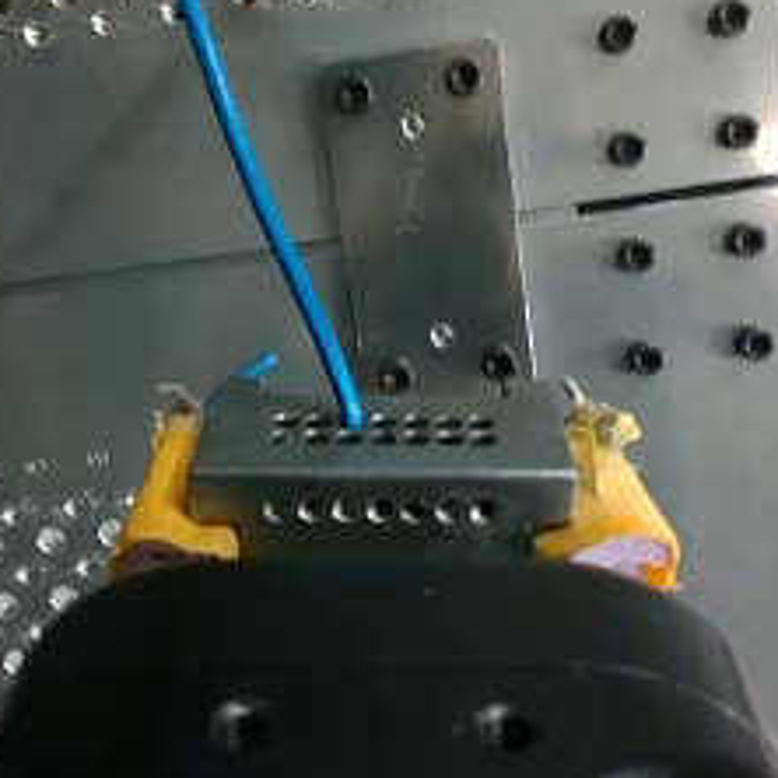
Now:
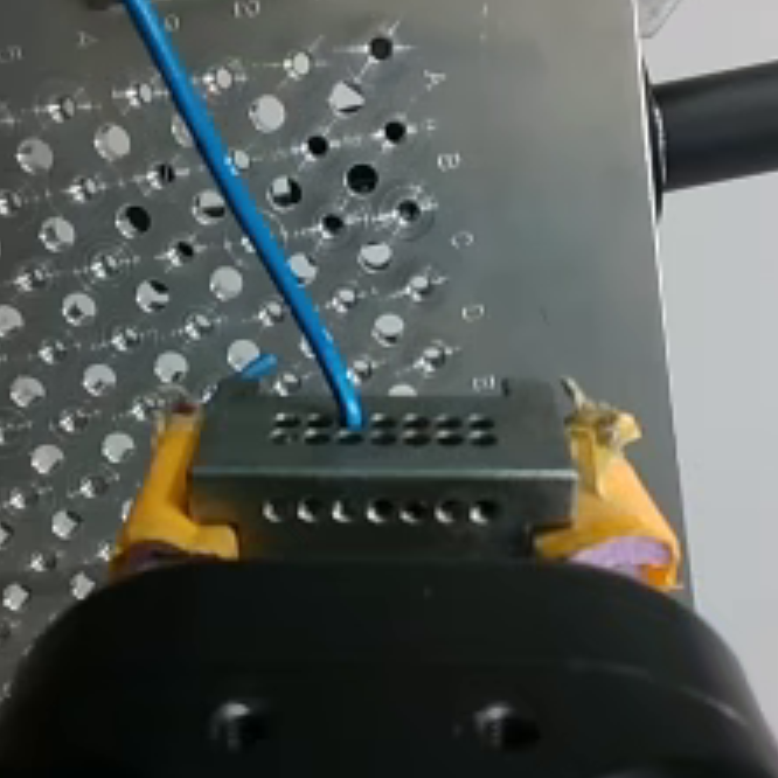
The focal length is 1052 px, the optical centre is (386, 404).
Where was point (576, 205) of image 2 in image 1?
[744, 559]
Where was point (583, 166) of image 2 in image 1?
[752, 529]
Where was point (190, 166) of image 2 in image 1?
hidden
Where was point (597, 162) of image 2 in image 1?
[764, 526]
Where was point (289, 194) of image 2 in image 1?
hidden
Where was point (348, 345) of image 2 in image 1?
hidden
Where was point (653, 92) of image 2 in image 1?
out of view
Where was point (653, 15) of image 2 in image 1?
out of view
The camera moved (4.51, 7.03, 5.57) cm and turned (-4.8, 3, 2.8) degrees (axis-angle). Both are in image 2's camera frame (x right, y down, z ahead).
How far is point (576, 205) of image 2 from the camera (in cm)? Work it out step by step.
In image 1: (744, 559)
Lens distortion: small
Corrected for the turn = (744, 559) rotated by (4.8, -3, -2.8) degrees = (686, 452)
Parallax in y = 452 - 205 = 247 px
Pixels from centre = 452 - 404 = 48 px
Depth = (focal length * move down - pixels from centre * move ahead) / parallax = (1052 * 7.03 - 48 * 5.57) / 247 = (7395.56 - 267.36) / 247 = 7128.2 / 247 = 28.9 cm
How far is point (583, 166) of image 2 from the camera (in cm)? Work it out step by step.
In image 1: (752, 529)
Lens distortion: small
Corrected for the turn = (752, 529) rotated by (4.8, -3, -2.8) degrees = (693, 423)
Parallax in y = 423 - 166 = 257 px
Pixels from centre = 423 - 404 = 19 px
Depth = (focal length * move down - pixels from centre * move ahead) / parallax = (1052 * 7.03 - 19 * 5.57) / 257 = (7395.56 - 105.83) / 257 = 7289.73 / 257 = 28.4 cm
